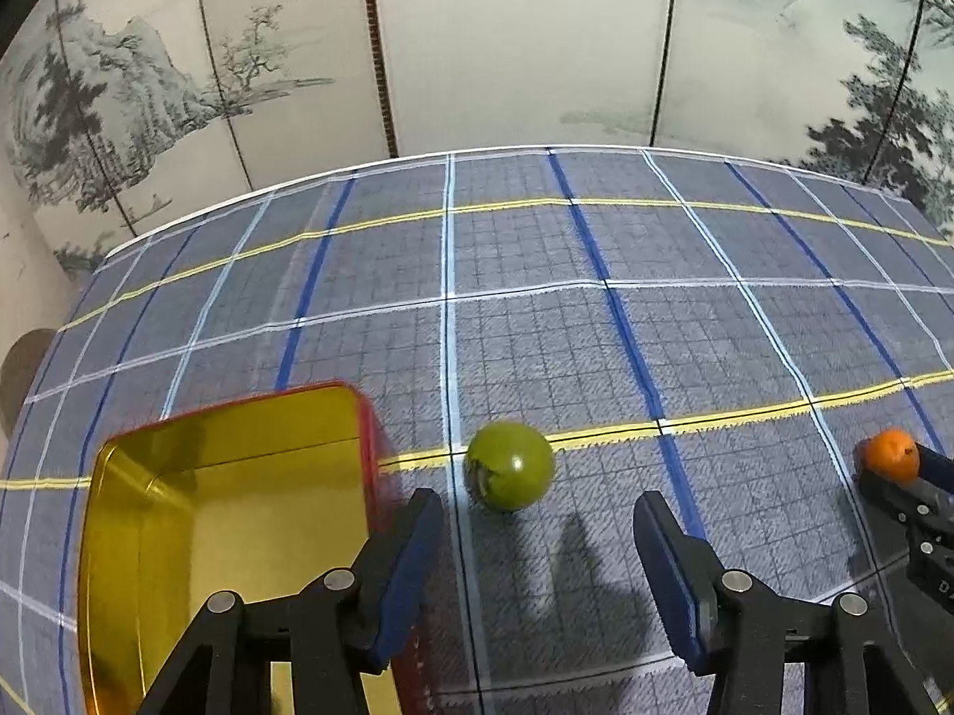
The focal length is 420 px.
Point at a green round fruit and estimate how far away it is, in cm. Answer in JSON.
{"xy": [511, 476], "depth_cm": 15.9}
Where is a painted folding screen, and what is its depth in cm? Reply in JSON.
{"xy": [535, 42], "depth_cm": 52.3}
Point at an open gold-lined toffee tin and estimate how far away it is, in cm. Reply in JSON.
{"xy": [234, 411], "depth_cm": 15.4}
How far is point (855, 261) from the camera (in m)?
0.31
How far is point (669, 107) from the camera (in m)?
0.63
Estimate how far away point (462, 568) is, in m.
0.16
